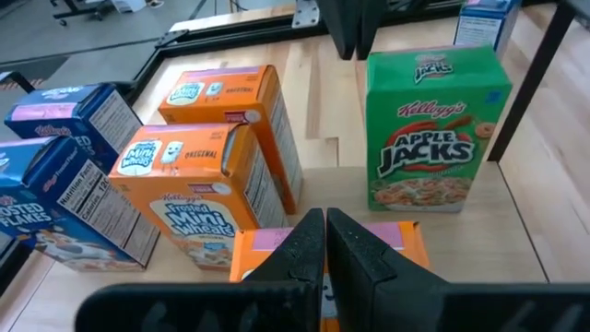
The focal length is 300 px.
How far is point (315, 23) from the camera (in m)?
0.557
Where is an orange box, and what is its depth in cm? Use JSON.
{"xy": [191, 175], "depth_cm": 14.5}
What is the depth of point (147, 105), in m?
0.511
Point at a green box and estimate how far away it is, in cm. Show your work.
Pixel: (439, 88)
Edges: (366, 129), (493, 129)
Size in pixels = 493 − 366 = 127 px
True size ≈ 7.1 cm
Depth = focal length × true size ÷ size in pixels = 300 × 7.1 ÷ 127 = 16.8 cm
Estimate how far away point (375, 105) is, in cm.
17.1
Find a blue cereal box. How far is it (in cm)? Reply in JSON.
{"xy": [66, 213], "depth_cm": 18.9}
